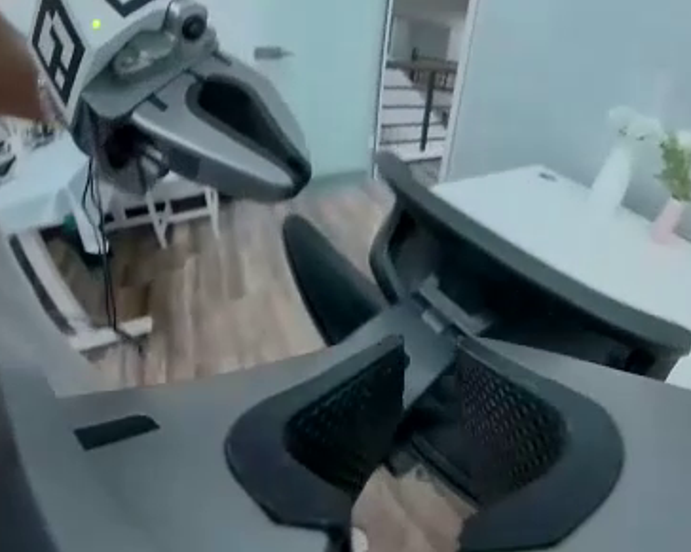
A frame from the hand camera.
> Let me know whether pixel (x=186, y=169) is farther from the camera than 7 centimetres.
yes
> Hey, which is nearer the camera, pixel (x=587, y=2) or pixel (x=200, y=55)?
pixel (x=200, y=55)
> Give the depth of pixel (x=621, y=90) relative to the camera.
47.6 centimetres
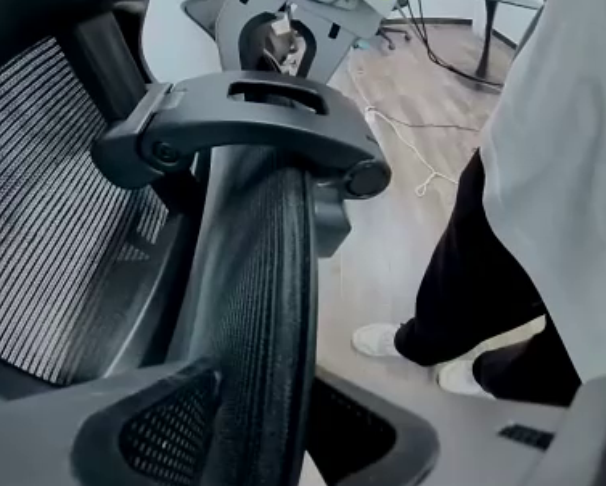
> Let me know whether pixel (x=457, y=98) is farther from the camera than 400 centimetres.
no
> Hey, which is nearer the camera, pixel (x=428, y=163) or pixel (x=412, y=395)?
pixel (x=412, y=395)
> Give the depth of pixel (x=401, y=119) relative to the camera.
138.2 centimetres
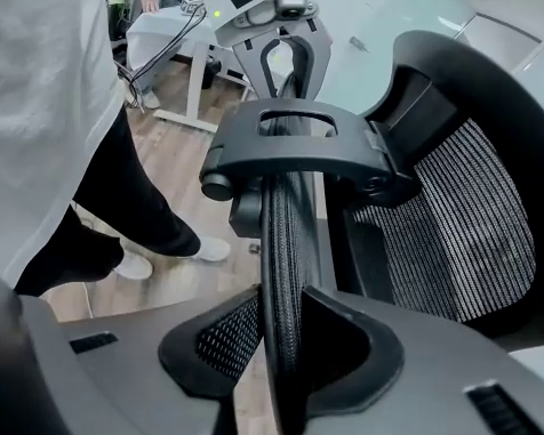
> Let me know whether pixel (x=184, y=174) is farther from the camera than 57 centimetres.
yes
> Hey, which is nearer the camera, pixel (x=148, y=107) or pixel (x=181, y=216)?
pixel (x=181, y=216)
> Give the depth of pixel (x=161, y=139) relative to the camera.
94.2 centimetres
